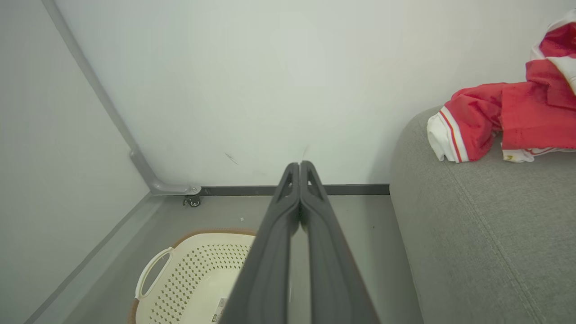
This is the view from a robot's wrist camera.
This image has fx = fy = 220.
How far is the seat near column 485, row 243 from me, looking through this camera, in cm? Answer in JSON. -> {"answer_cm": 23.6}
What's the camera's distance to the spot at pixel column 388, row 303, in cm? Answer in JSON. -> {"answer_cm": 48.2}
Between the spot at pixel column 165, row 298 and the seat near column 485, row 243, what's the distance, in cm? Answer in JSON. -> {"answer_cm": 58.1}
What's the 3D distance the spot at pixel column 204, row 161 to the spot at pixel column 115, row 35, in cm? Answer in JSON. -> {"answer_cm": 42.9}
